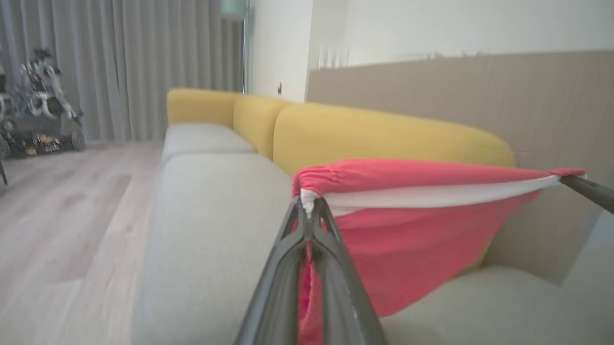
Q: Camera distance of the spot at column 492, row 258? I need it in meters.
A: about 0.703 m
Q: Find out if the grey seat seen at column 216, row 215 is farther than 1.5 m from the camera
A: no
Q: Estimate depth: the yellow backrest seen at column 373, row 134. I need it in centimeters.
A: about 71.7 cm
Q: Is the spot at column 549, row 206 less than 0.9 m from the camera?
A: yes
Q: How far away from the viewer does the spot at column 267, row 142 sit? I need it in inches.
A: about 60.5 in
